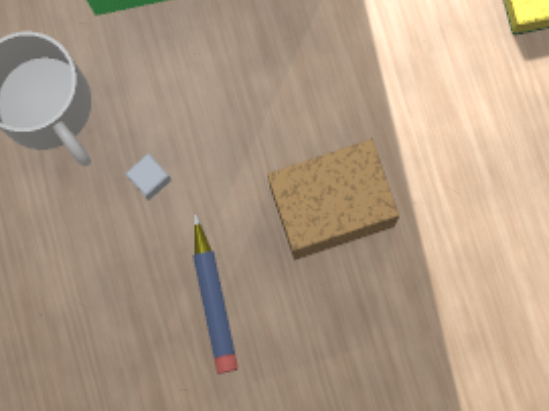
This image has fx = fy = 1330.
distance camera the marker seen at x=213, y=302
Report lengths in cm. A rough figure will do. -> 109 cm
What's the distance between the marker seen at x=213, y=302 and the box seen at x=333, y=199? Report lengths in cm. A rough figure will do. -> 13 cm
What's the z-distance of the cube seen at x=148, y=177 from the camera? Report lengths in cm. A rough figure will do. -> 110 cm
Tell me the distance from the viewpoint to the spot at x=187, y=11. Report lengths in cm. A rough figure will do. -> 115 cm
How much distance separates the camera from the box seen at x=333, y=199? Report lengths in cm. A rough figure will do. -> 105 cm
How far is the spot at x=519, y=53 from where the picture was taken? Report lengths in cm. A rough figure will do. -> 114 cm
